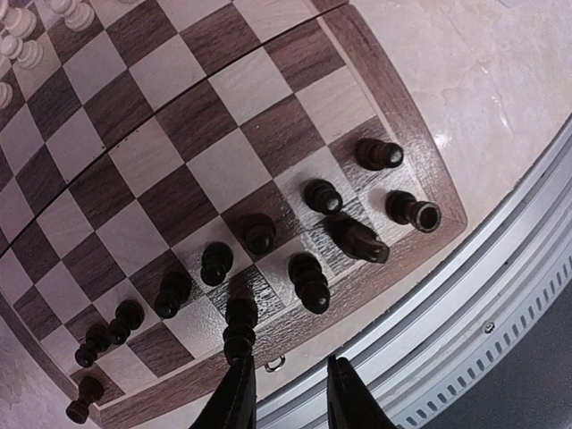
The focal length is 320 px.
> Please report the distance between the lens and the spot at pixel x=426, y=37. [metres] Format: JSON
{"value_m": 0.168}
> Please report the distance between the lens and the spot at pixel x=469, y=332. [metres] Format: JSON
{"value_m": 0.205}
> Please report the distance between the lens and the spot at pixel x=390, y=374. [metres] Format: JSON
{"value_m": 0.205}
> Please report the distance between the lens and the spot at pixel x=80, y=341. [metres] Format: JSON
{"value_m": 0.153}
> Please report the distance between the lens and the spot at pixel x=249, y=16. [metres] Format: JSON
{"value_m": 0.133}
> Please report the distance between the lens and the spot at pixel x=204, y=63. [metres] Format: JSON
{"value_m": 0.135}
